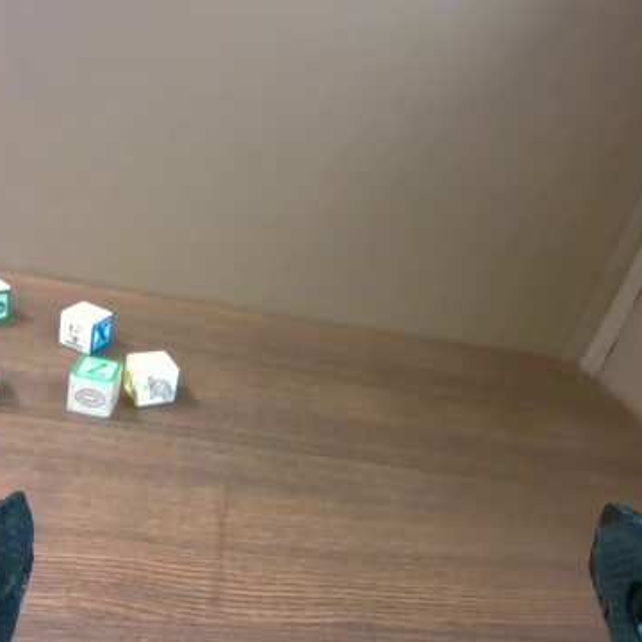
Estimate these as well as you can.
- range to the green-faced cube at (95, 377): 15.8 inches
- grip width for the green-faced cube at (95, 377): 1.3 inches
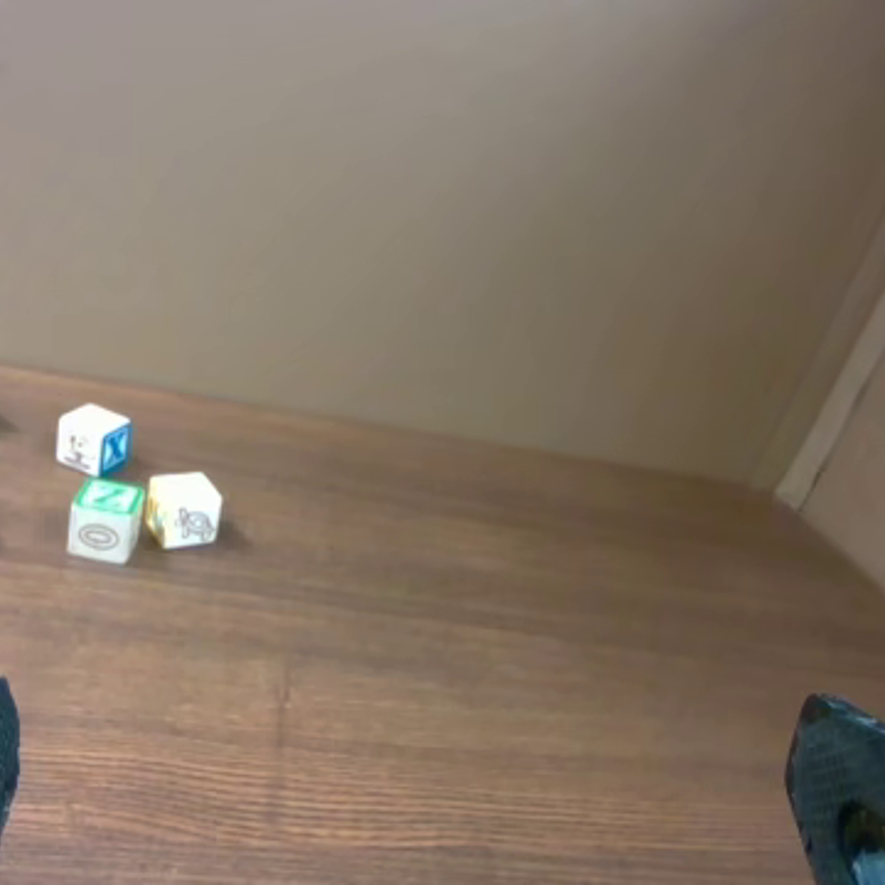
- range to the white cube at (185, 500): 16.8 inches
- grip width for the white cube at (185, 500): 1.5 inches
